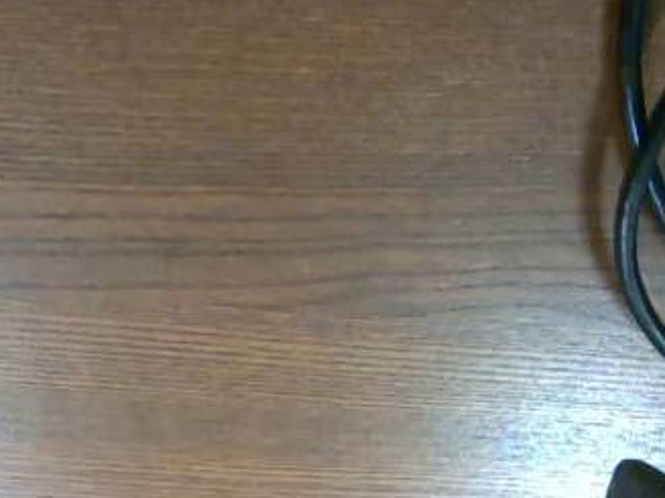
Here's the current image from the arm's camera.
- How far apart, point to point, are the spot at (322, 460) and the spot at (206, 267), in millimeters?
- They're about 74 mm apart.
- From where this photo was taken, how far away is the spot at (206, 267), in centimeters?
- 18.6 cm or so.
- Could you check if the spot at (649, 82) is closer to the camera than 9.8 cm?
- No
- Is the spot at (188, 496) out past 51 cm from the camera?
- No
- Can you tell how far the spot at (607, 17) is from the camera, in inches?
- 6.8 in from the camera.
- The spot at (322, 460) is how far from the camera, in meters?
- Depth: 0.209 m.
